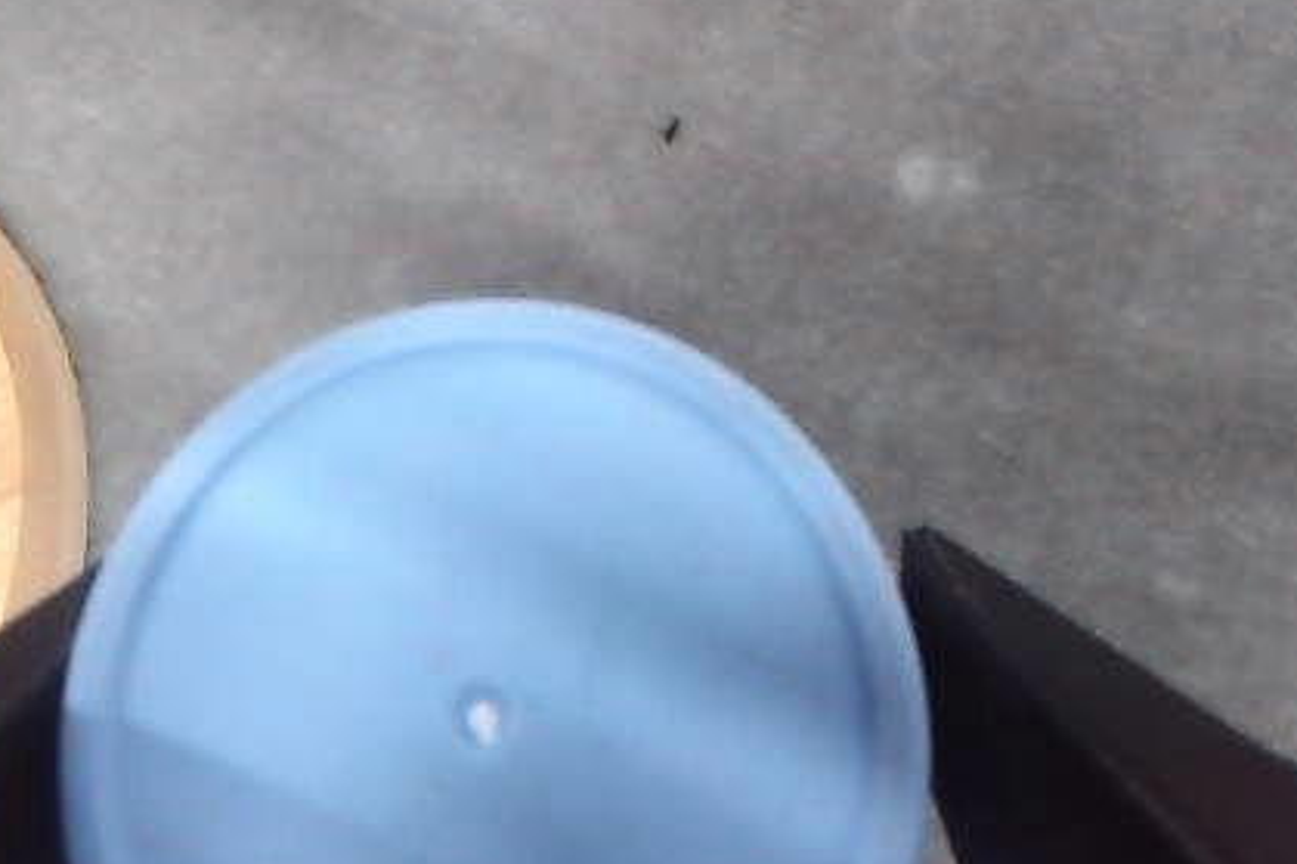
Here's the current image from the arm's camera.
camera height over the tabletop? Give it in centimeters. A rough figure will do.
The camera is at 20 cm.
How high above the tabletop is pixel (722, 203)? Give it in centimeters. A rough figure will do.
It's 0 cm up.
